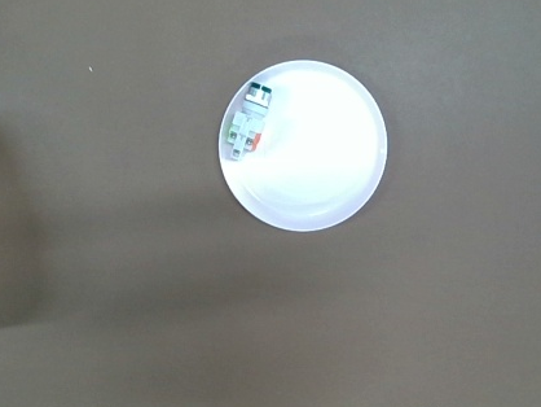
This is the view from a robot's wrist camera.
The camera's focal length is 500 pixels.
How distant is the pink plate at column 322, row 174 from the surface at column 174, row 289 in centimeters?
about 22.6 centimeters

From where this photo was taken, how far away is the pink plate at column 322, row 174 in centimeters?
about 56.9 centimeters

Give me the direct distance from the surface at column 519, row 33 to the surface at column 33, row 403. In centimeters, please.
about 73.2 centimeters

I'd like the distance from the camera to the surface at column 441, row 346. In centimeters, please.
about 58.6 centimeters

Need depth of the surface at column 513, row 103 from the camera. In centimeters, please.
about 54.2 centimeters

which is deeper the surface at column 519, row 33 or the surface at column 33, row 403
the surface at column 33, row 403

